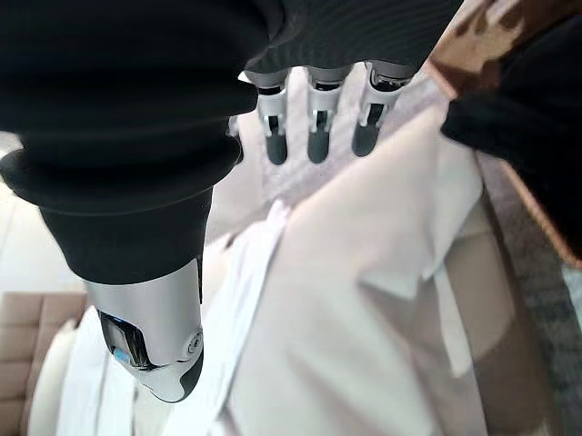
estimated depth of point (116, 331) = 0.07 m
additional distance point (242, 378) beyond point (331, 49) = 0.26 m
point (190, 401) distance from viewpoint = 0.39 m
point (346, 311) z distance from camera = 0.33 m
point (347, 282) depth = 0.34 m
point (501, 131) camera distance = 0.32 m
